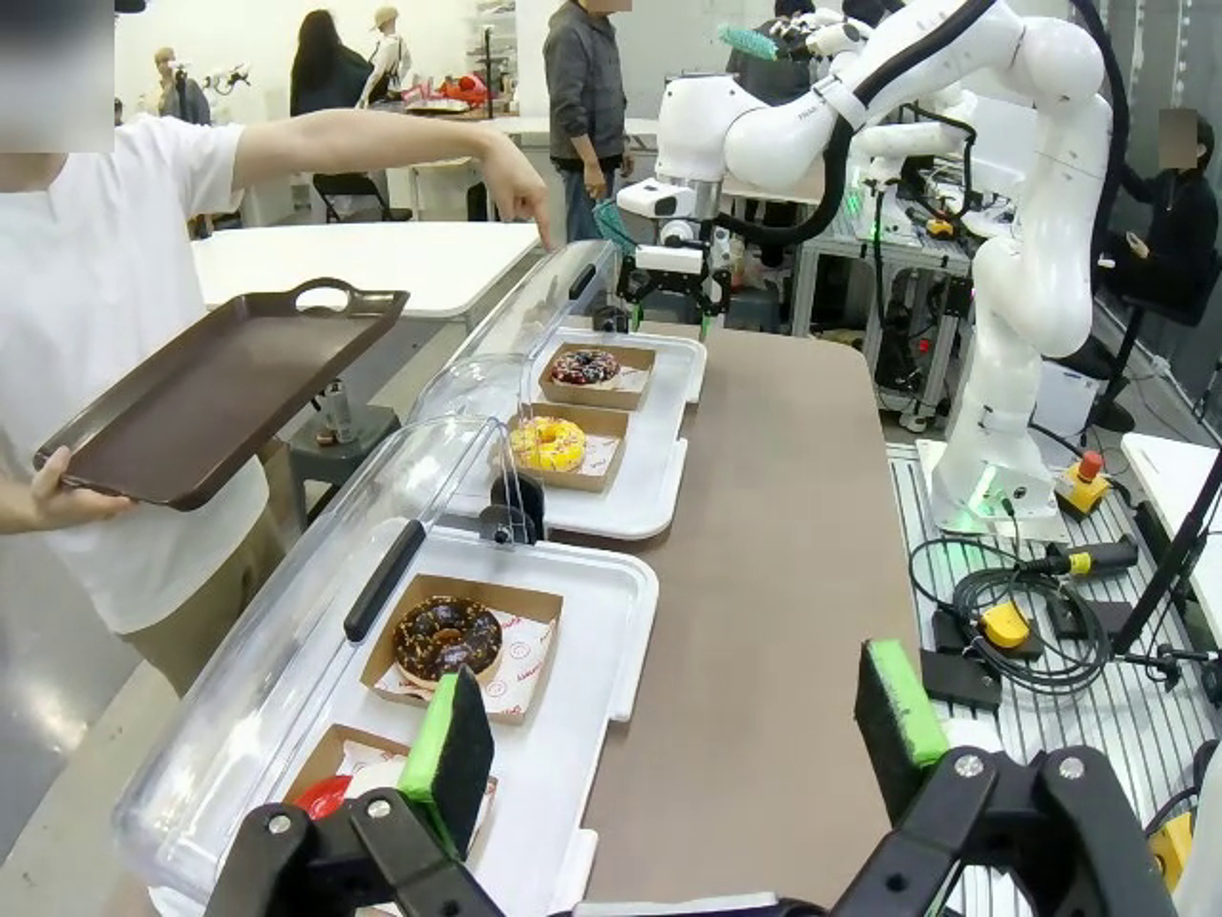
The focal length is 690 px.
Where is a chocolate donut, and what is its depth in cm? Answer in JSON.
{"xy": [583, 367], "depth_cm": 94.1}
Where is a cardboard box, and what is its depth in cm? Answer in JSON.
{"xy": [634, 358], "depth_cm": 99.6}
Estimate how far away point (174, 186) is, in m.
0.601
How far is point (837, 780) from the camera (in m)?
0.482
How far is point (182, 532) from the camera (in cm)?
68.7
